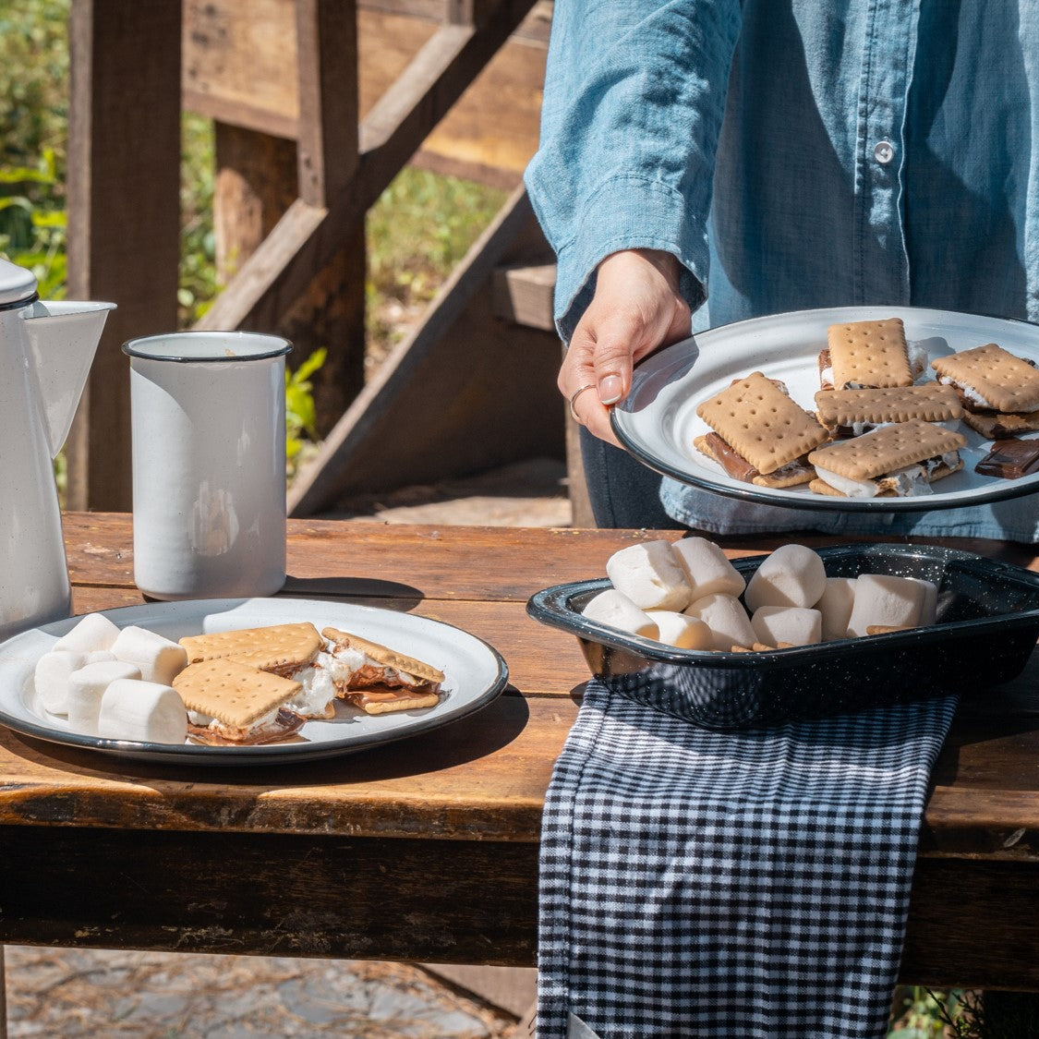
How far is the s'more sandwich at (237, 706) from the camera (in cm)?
140.1
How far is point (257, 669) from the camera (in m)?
1.439
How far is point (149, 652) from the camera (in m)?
1.426
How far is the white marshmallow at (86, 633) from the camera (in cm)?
144.3
